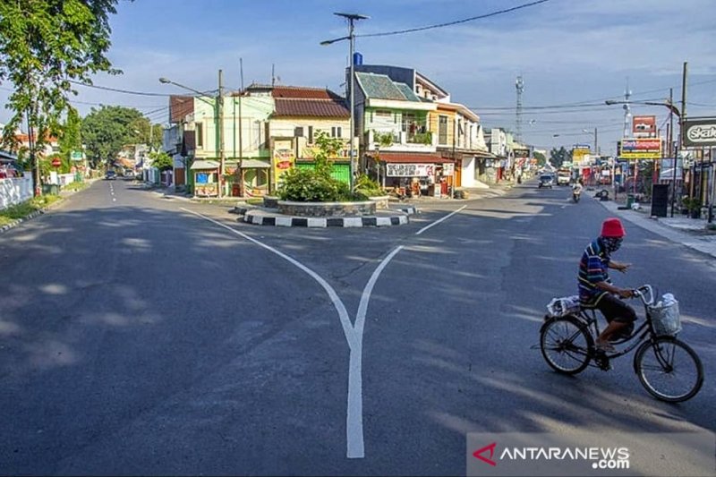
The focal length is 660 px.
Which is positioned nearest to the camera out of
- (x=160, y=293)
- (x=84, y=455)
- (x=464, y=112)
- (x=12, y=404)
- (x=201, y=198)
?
(x=84, y=455)

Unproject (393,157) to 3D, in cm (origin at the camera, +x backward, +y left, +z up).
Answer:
(-4462, -238, 543)

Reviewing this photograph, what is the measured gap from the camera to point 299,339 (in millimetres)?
7500

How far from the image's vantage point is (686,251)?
54.6 feet

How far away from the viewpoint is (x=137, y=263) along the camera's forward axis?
43.0 feet

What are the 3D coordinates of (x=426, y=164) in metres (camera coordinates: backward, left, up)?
(-44.72, -4.62, 5.02)

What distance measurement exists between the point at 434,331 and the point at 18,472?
478 centimetres

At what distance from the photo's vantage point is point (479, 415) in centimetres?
525

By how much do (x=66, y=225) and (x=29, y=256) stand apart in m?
7.98

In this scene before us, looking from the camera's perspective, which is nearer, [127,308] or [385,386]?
[385,386]

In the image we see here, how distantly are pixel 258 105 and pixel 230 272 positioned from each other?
35.8m

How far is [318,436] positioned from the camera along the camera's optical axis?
4.82 meters

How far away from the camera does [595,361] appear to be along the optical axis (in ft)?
20.7

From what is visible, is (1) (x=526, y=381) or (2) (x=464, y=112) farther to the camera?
(2) (x=464, y=112)

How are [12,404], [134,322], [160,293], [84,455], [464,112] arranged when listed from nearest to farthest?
1. [84,455]
2. [12,404]
3. [134,322]
4. [160,293]
5. [464,112]

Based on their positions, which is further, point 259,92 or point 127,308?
point 259,92

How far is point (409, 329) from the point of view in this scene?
26.3 feet

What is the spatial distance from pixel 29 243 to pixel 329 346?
41.8 ft

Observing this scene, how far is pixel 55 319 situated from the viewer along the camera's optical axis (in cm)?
855

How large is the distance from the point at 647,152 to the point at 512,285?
41639mm

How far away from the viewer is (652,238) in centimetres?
2014

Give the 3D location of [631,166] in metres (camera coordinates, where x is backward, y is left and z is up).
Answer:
(-62.69, -25.89, 6.78)

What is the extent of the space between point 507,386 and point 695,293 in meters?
6.38
